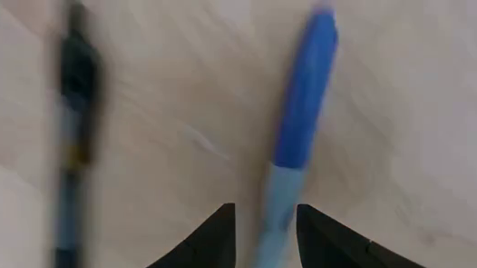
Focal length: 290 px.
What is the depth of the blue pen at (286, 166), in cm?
10.8
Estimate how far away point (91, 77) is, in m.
0.101
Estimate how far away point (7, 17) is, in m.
0.095
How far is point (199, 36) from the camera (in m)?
0.097
